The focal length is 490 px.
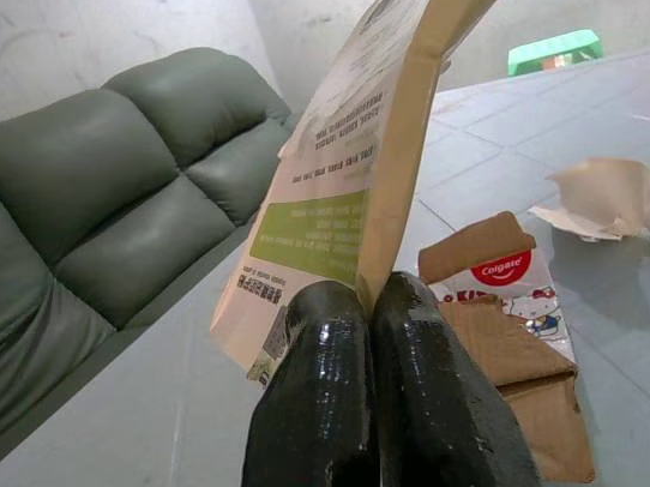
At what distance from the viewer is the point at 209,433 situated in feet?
0.86

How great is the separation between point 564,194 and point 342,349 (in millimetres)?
279

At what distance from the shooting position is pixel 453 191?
0.44m

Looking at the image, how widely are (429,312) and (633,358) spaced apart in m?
0.17

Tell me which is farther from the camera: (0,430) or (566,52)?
(566,52)

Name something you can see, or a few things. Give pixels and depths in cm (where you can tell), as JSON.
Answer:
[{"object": "flat green-and-cream packet", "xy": [373, 150]}, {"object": "upright flattened beige carton", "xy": [361, 172], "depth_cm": 10.9}]

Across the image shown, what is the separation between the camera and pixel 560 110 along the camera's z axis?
1.747ft

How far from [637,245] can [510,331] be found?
10.6 centimetres

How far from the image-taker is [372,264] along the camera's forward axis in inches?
3.72

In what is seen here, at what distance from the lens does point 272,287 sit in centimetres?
15.7

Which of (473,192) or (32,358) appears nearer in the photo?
(473,192)

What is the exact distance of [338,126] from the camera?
5.74 inches

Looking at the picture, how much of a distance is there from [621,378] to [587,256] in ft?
0.31

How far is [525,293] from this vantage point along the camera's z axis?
25.1cm

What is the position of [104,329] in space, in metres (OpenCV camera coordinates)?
(-0.521, 0.203, 1.151)

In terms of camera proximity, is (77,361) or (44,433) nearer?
(44,433)

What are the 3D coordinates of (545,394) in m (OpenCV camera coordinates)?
(0.087, 0.059, 0.190)

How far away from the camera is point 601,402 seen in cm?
19.1
